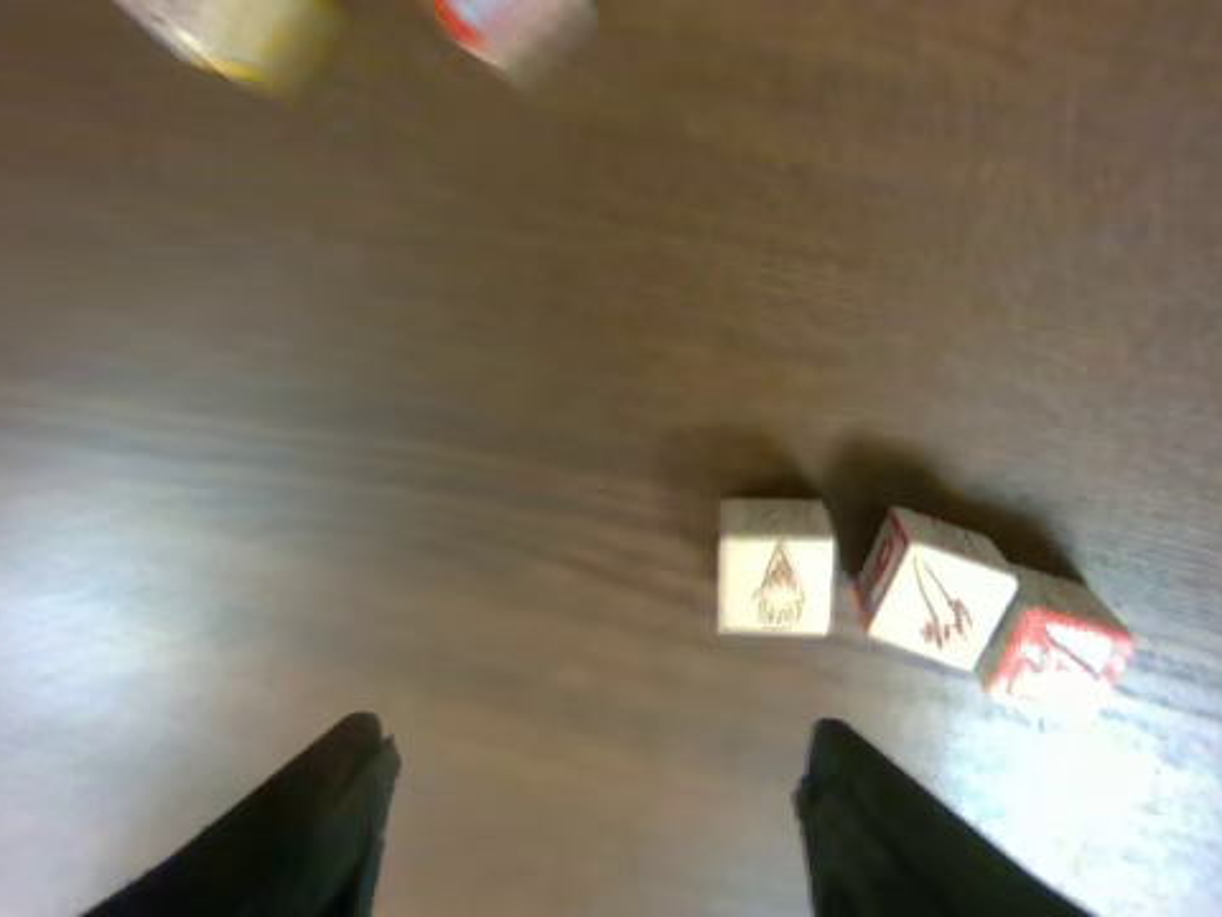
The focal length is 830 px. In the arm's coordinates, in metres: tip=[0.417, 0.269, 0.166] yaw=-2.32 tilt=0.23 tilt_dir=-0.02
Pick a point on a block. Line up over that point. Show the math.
Block: at (777, 546)
Where the gripper would land: (677, 429)
Error right in the image ≈ 0.031 m
Error up in the image ≈ -0.024 m
Image right, in the arm's axes = (cos(yaw), sin(yaw)) = (cos(-2.32), sin(-2.32)) = (-0.681, -0.732)
Image up, in the arm's axes = (-sin(yaw), cos(yaw)) = (0.732, -0.681)
Move = error right × image right + error up × image up = 0.031 × (-0.681, -0.732) + (-0.024) × (0.732, -0.681) = (-0.039, -0.006) m
New position = tip + move = (0.417, 0.269) + (-0.039, -0.006) = (0.378, 0.263) m
Length of the move = √((-0.039)² + (-0.006)²) = 0.039 m
Lined up before the move (within 0.02 m)? 0.039 ≥ 0.02, so no
